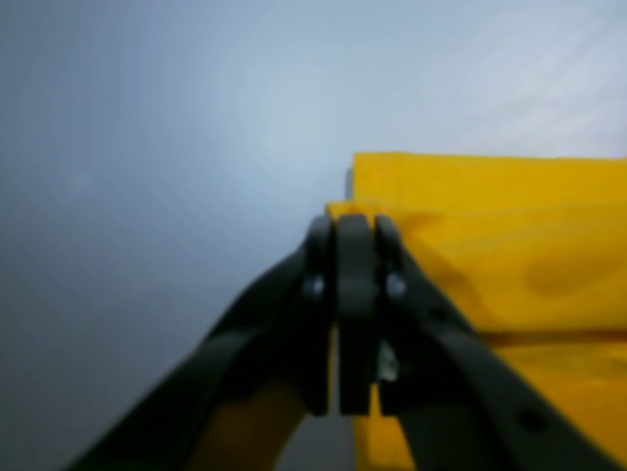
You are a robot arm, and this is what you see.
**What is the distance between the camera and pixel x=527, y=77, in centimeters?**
Pixel x=527, y=77 sits about 21.1 cm away.

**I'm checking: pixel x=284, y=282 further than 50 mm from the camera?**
Yes

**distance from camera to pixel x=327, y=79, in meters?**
Pixel x=327, y=79 sits about 0.242 m away.

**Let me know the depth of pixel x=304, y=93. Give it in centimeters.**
Approximately 24.6 cm.

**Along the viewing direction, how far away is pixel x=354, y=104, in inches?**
Close to 9.4 in.

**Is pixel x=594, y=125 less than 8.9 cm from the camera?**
No

